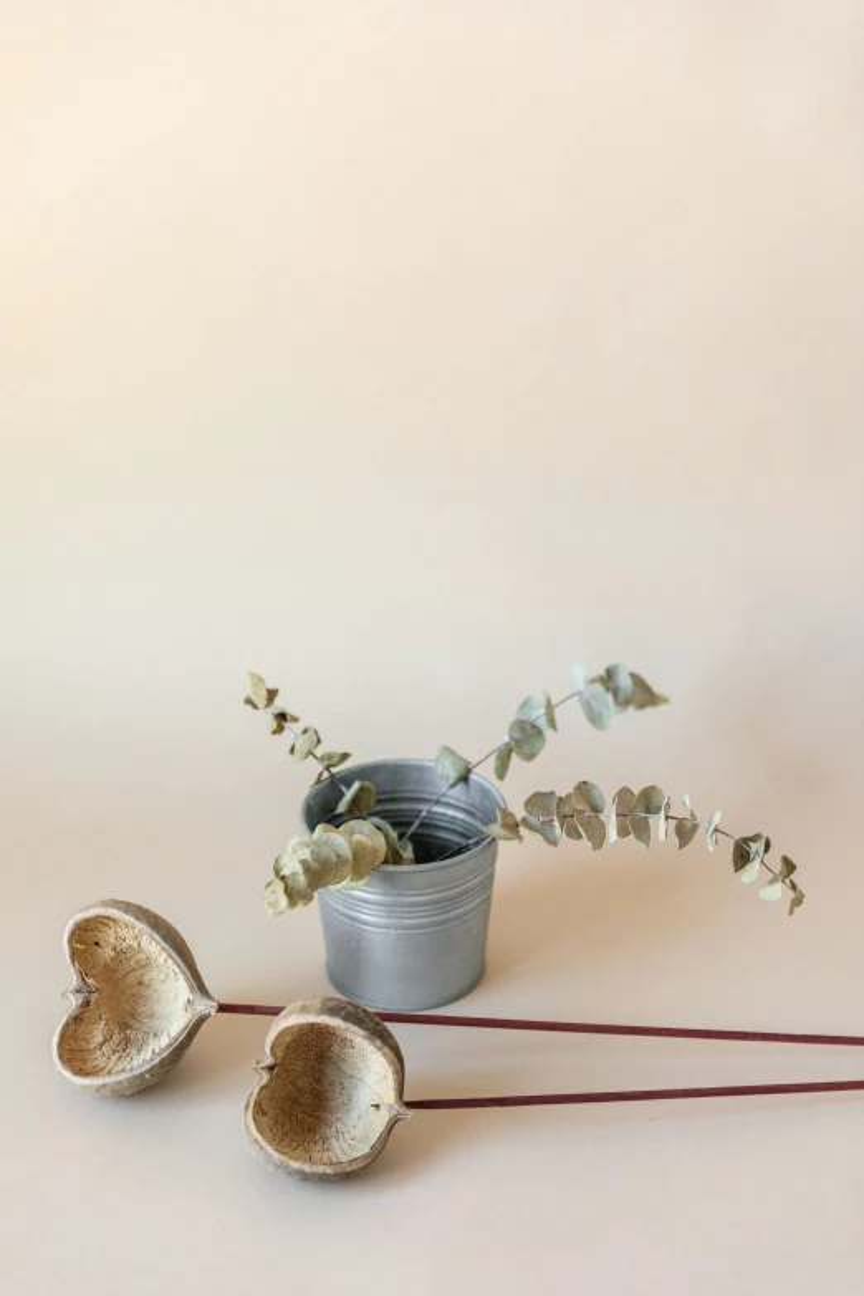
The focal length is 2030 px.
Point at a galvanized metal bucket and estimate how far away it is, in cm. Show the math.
Position in the image: (419, 899)
Edges: (399, 1008), (426, 760)
Span in pixels = sqrt((426 - 399)**2 + (1008 - 760)**2) = 249 px
Actual span ~ 14.0 cm
Distance = focal length * actual span / span in pixels = 2030 * 14.0 / 249 = 114.1 cm
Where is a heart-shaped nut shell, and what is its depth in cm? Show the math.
Position in the image: (128, 998)
Edges: (120, 1093), (136, 904)
Span in pixels = sqrt((136 - 120)**2 + (1093 - 904)**2) = 190 px
Actual span ~ 10.1 cm
Distance = focal length * actual span / span in pixels = 2030 * 10.1 / 190 = 107.9 cm
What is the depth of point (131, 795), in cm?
139.5
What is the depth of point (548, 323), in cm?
146.4
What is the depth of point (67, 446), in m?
1.478
